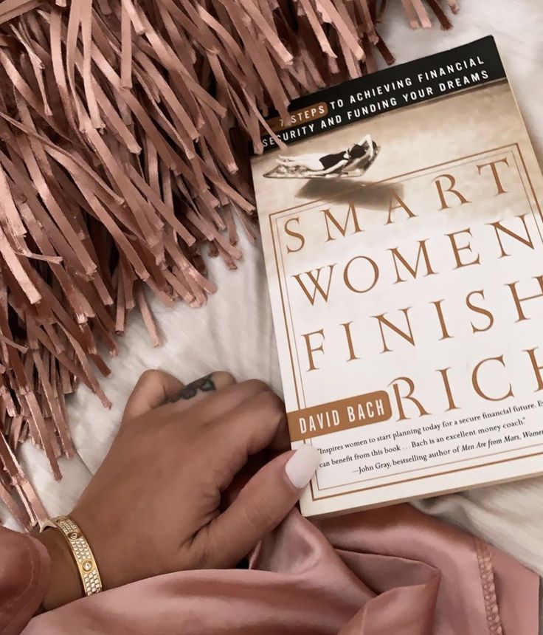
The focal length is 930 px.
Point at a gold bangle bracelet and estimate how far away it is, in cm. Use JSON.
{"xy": [78, 552], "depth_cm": 47.5}
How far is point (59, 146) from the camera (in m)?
0.50
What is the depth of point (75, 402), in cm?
55.7
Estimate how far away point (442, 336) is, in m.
0.46
